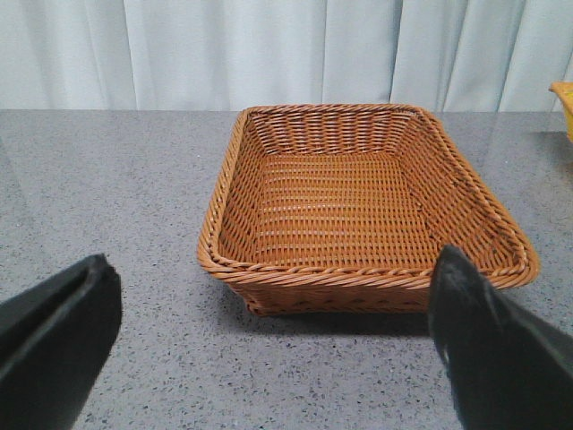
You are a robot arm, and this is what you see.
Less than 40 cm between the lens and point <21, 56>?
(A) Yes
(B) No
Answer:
(B)
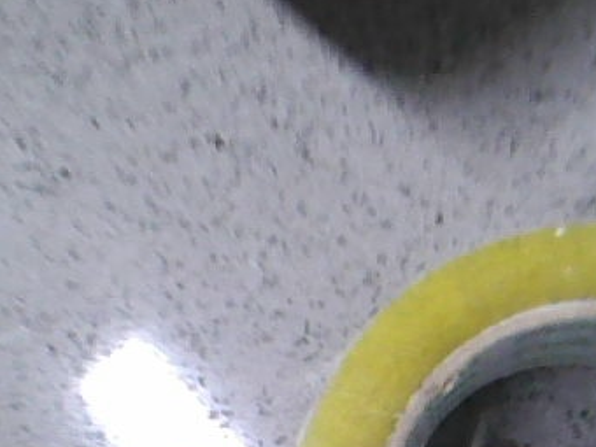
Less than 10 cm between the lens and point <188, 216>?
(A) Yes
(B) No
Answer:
(B)
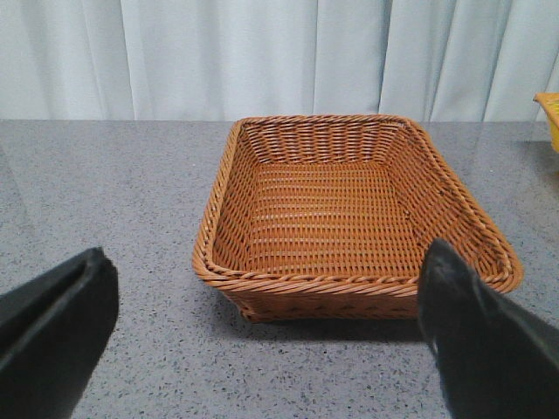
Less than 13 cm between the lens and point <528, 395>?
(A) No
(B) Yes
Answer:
(B)
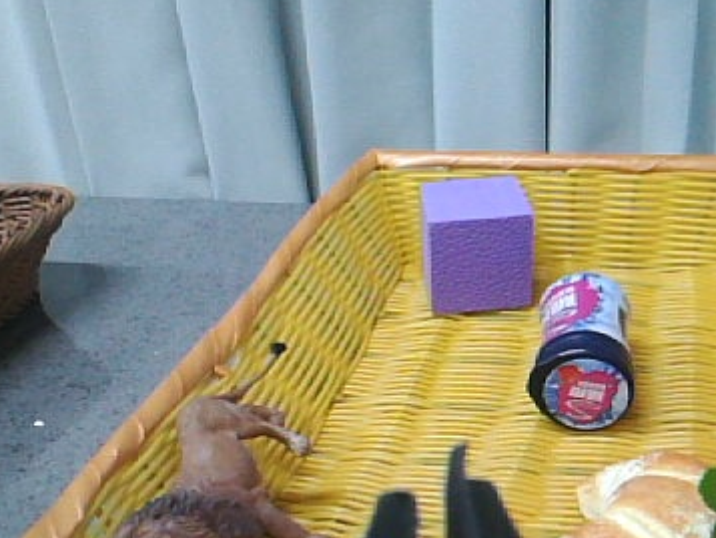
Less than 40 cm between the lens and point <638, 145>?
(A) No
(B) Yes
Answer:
(A)
